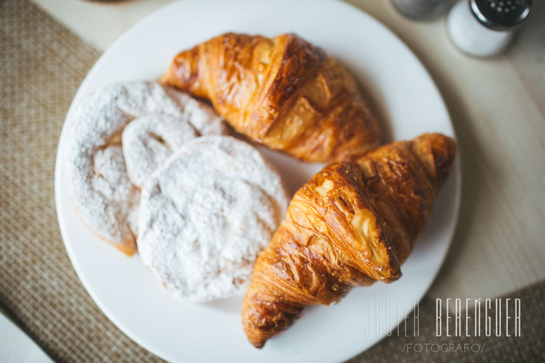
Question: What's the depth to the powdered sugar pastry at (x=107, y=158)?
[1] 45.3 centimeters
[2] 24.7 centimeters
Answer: [2]

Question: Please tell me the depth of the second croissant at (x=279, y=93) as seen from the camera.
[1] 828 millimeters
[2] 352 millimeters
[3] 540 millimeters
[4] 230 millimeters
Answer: [4]

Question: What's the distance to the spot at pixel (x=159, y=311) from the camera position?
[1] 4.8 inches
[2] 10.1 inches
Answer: [2]

